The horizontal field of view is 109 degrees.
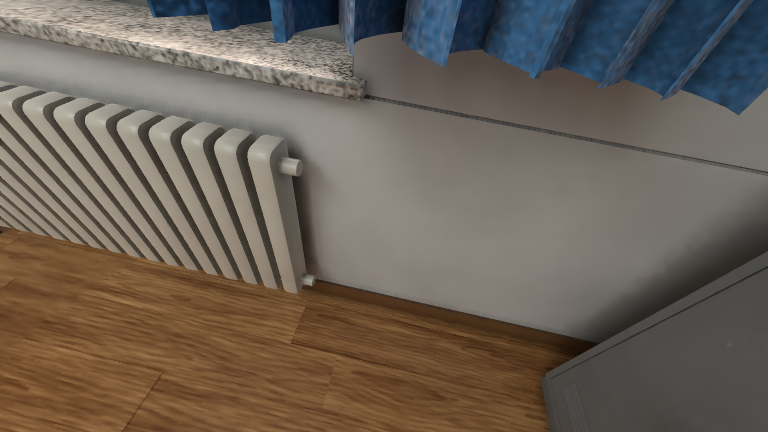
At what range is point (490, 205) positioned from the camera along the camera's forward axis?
66.4 centimetres

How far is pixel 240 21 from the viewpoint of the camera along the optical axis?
0.833ft

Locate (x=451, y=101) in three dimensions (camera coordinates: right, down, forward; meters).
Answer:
(0.125, -0.213, 0.514)

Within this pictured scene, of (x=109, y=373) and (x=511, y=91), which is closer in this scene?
(x=511, y=91)

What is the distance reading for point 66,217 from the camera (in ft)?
2.77

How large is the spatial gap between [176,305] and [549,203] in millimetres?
1241

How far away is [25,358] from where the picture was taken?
84.3cm

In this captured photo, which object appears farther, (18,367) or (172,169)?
(18,367)

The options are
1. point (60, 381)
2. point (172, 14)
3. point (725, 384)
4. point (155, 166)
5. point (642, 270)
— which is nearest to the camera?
point (172, 14)

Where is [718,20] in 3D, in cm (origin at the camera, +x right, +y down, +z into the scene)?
(25.9, -15.1, 21.4)

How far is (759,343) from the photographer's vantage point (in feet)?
1.43

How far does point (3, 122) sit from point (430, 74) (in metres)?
0.94

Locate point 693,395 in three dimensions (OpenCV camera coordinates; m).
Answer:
(0.567, 0.329, 0.507)

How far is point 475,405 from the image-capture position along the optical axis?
0.89 m

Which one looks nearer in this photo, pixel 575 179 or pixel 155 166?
pixel 575 179

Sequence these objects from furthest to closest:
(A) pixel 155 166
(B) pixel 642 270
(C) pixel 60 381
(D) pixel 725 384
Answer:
1. (C) pixel 60 381
2. (B) pixel 642 270
3. (A) pixel 155 166
4. (D) pixel 725 384

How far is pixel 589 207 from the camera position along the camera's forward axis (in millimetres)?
618

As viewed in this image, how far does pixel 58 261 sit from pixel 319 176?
3.899ft

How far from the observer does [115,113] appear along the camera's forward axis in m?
0.58

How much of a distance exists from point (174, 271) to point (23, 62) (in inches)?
28.98

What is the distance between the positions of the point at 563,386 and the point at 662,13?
97.0 cm

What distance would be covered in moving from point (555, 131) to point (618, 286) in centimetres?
55.6

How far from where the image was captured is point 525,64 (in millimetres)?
256
